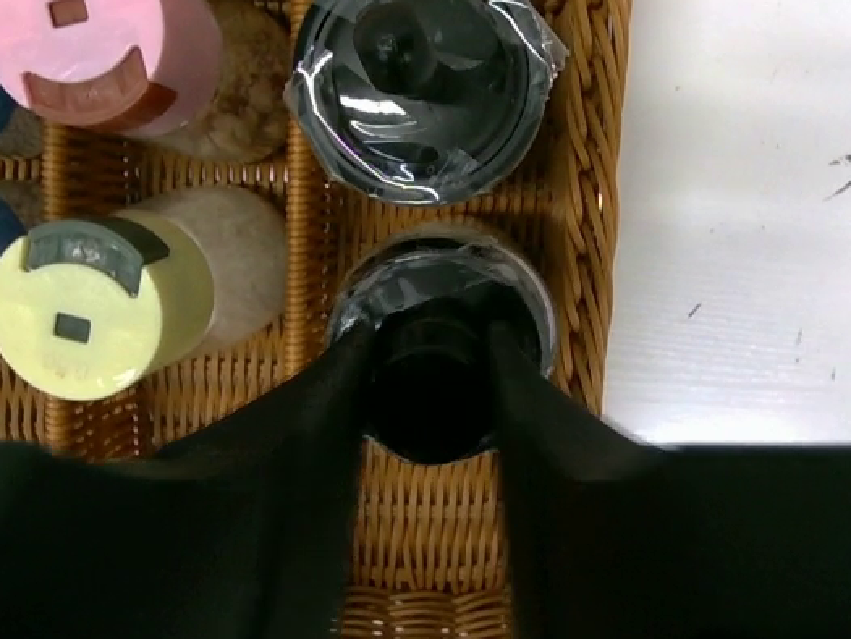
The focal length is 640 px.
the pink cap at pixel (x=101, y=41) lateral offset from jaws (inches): 3 left
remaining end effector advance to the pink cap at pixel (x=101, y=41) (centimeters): 5
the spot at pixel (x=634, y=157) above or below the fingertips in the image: above
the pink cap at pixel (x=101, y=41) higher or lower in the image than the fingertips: higher
